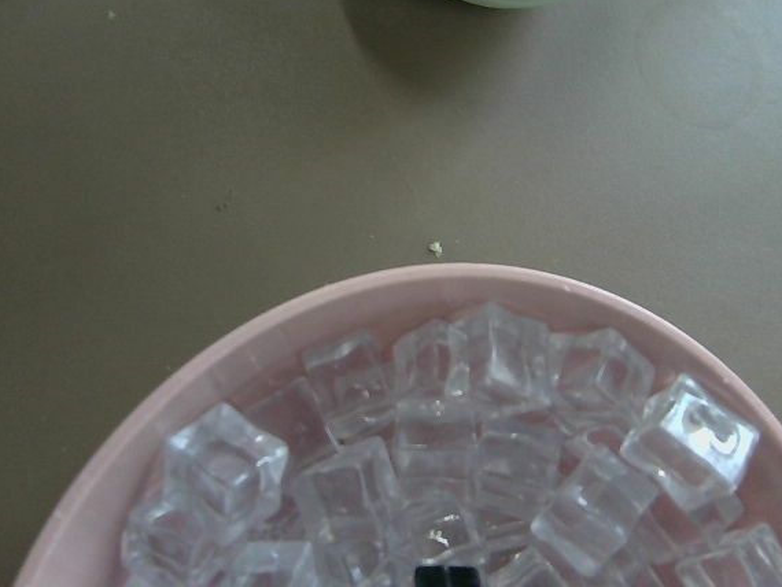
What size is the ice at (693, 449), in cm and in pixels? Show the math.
True size ≈ 2.8 cm
Edges: (646, 412), (738, 484)
Size in the image = √((738 - 646)² + (484 - 412)²) = 117 px
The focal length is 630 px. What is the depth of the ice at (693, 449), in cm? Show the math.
Distance = focal length × true size / size in the image = 630 × 2.8 / 117 = 15.1 cm
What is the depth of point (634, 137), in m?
0.29
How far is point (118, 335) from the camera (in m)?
0.22
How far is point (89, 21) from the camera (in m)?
0.25
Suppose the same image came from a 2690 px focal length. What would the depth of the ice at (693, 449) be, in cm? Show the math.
Distance = focal length × true size / size in the image = 2690 × 2.8 / 117 = 64.4 cm
